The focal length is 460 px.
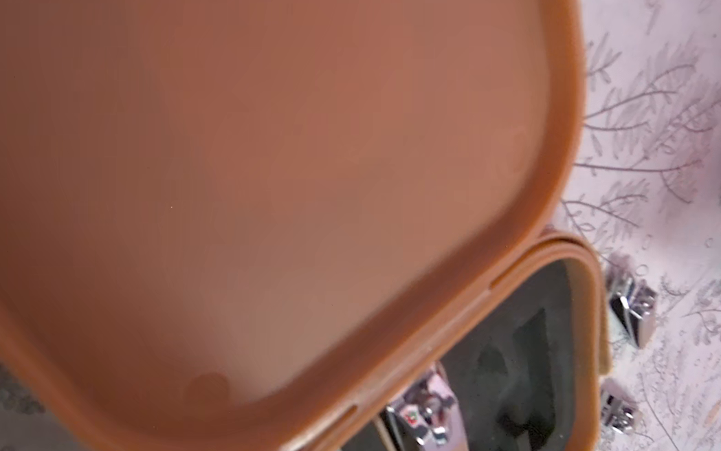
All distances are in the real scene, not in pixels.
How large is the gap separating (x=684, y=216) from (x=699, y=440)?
0.725ft

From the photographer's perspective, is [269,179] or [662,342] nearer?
[269,179]

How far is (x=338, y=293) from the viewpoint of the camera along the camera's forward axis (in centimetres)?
8.1

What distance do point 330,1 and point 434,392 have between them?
0.070m

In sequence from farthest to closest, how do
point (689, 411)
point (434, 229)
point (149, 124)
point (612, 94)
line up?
point (689, 411) > point (612, 94) > point (434, 229) > point (149, 124)

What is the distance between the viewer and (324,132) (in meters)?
0.073

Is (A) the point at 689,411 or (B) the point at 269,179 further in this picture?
(A) the point at 689,411

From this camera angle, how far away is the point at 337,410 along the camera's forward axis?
0.261ft

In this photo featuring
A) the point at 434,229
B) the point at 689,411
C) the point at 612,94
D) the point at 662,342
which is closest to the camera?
the point at 434,229

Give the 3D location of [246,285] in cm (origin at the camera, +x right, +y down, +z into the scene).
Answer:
(-1.8, 0.9, 7.2)

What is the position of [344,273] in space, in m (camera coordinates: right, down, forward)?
(-0.003, 0.008, 0.081)

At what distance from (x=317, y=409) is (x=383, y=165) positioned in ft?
0.135

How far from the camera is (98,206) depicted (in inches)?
2.29

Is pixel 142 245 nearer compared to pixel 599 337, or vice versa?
pixel 142 245

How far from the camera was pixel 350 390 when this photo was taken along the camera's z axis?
0.081 metres

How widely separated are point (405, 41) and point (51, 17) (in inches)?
1.98

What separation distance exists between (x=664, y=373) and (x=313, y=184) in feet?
0.800

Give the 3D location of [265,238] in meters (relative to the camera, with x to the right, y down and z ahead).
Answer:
(-0.015, 0.002, 0.072)

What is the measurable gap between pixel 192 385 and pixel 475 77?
72mm

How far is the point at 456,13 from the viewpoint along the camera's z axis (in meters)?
0.083

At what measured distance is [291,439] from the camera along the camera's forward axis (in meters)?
0.076

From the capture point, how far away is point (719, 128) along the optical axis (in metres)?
0.183

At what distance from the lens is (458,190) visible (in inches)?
3.60
